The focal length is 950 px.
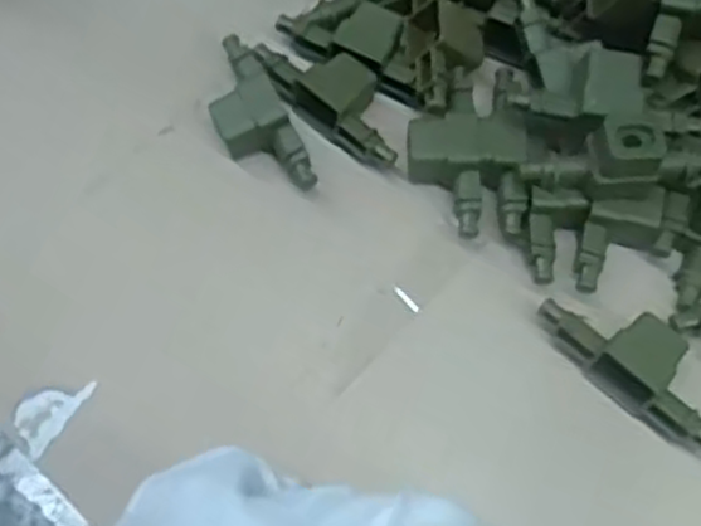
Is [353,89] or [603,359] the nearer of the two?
[603,359]

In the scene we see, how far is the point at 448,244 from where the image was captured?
0.34 meters

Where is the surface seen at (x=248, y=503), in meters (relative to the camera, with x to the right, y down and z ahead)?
(-0.020, 0.047, 0.187)

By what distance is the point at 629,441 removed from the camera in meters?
0.32

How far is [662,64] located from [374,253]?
0.398 feet

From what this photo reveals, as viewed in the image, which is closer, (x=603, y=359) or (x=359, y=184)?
(x=603, y=359)

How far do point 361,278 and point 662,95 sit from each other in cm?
12.6

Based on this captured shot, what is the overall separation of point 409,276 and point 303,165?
5.5 centimetres

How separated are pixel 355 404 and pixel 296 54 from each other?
0.14 m

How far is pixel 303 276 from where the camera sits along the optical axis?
339 mm

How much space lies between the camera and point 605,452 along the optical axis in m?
0.32

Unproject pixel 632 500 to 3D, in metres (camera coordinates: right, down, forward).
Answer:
(0.091, 0.077, 0.314)

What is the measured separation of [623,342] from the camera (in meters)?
0.31

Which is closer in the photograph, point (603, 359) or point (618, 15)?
point (603, 359)

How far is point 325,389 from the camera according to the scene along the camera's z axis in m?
0.32

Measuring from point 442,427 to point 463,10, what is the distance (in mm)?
158

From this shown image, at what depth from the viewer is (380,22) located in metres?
0.36

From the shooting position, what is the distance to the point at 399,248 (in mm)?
341

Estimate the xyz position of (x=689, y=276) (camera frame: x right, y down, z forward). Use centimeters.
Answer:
(11.8, 0.5, 34.0)

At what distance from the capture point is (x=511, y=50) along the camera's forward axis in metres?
0.37

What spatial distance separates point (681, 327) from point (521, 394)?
2.27 inches
